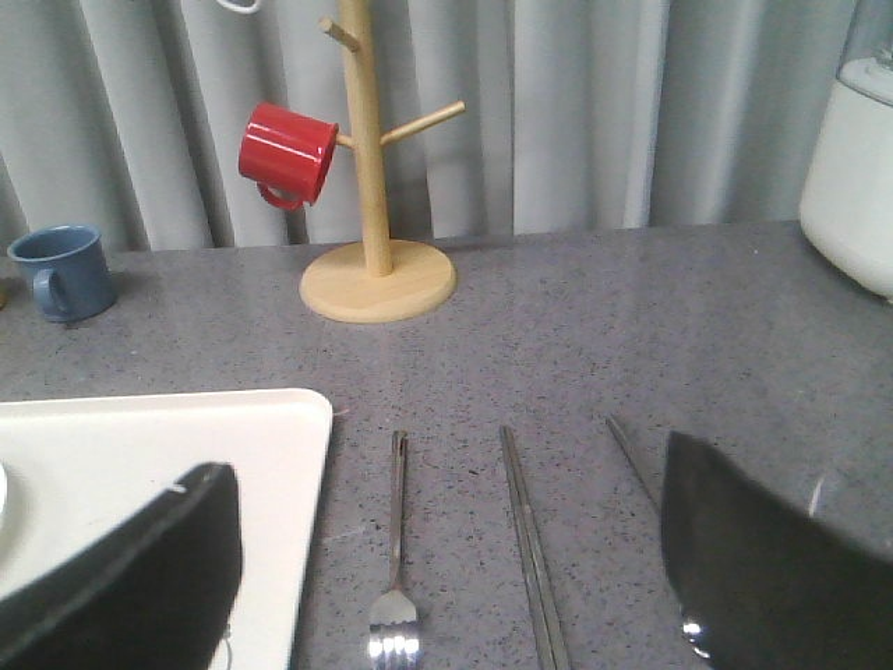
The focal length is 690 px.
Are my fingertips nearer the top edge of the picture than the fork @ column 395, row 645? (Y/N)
Y
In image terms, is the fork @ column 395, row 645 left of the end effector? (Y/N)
Y
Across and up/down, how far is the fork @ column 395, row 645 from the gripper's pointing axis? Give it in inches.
left 1.1 inches, down 7.9 inches
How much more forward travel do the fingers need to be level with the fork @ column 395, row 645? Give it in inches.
6.6 inches
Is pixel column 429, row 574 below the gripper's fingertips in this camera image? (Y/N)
Y
